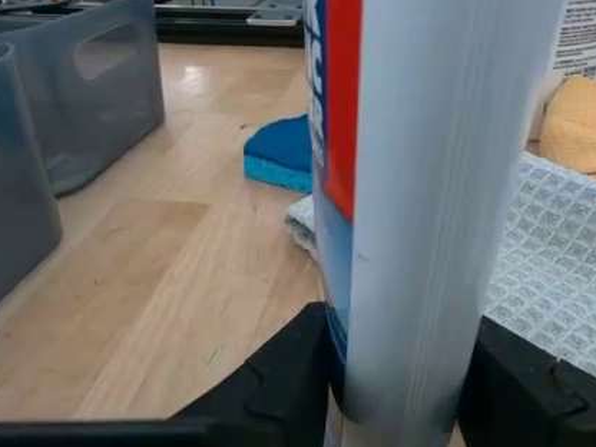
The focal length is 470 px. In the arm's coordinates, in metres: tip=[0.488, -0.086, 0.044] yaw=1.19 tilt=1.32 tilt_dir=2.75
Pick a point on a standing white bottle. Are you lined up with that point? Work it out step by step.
Standing white bottle: at (414, 189)
Where the gripper would land if lowered straight down: (368, 438)
Gap right in the image ≈ -0.002 m
Gap up in the image ≈ -0.028 m (measured in the arm's xy plane; from this camera angle, the point appears above the landing spot)
Image right, in the arm's axes = (cos(yaw), sin(yaw)) = (cos(1.19), sin(1.19)) = (0.372, 0.928)
Image up, in the arm's axes = (-sin(yaw), cos(yaw)) = (-0.928, 0.372)
Move = gap right × image right + gap up × image up = -0.002 × (0.372, 0.928) + (-0.028) × (-0.928, 0.372) = (0.025, -0.012) m
Target = tip + move = (0.488, -0.086) + (0.025, -0.012) = (0.513, -0.098) m
Length of the move = √(0.025² + (-0.012)²) = 0.028 m
Lined up (within 0.02 m)? 0.028 ≥ 0.02, so no
